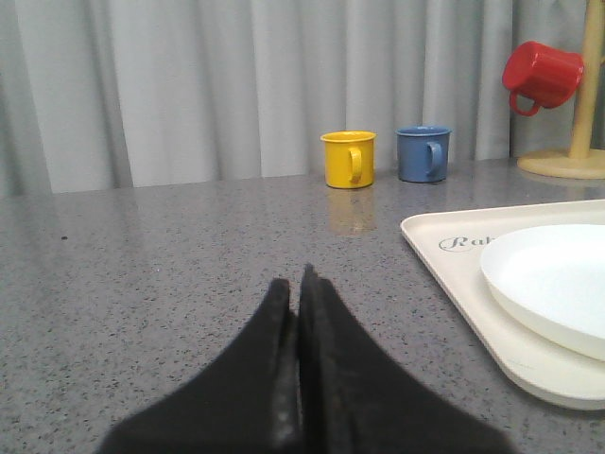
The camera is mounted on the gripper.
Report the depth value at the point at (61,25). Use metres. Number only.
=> 0.640
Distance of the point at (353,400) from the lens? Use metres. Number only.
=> 0.065
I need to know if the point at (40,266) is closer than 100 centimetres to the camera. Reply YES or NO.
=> YES
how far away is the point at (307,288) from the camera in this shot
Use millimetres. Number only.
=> 117
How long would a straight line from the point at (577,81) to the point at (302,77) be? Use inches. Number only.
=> 14.4
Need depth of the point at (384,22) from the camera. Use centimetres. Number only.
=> 68.0
